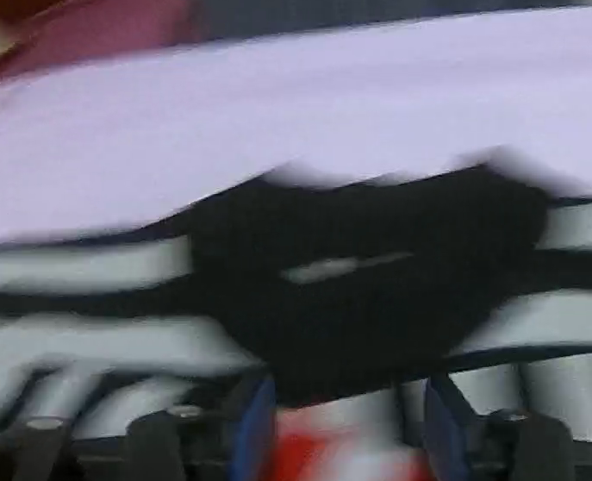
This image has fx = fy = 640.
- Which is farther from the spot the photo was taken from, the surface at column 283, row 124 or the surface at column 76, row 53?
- The farther one is the surface at column 76, row 53.
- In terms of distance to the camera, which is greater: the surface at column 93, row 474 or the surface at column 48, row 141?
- My answer is the surface at column 48, row 141.
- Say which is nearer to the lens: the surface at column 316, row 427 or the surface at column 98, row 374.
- The surface at column 316, row 427 is nearer.
